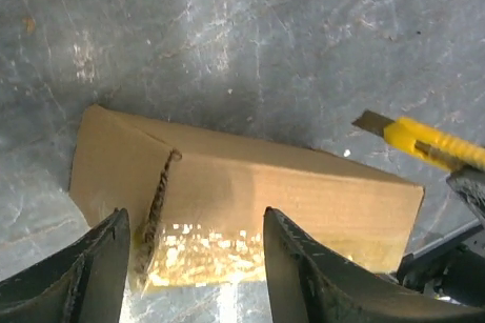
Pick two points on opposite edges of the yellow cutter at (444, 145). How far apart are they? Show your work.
Real size ≈ 1.7 cm
Opposite edges: (437, 165), (449, 135)
Size in the image = √((449 − 437)² + (165 − 135)²) = 32 px
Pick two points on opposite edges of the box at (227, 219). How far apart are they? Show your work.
Real size ≈ 19.5 cm
Opposite edges: (71, 188), (401, 255)
Size in the image = √((401 − 71)² + (255 − 188)²) = 337 px
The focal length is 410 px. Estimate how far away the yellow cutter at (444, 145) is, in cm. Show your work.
Distance from the camera = focal length × real size / size in the image = 410 × 1.7 / 32 = 21.8 cm
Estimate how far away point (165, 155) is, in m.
0.146
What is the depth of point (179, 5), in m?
0.222
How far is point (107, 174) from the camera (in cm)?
18.3
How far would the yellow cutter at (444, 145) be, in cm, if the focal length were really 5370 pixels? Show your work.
Distance from the camera = focal length × real size / size in the image = 5370 × 1.7 / 32 = 285.3 cm
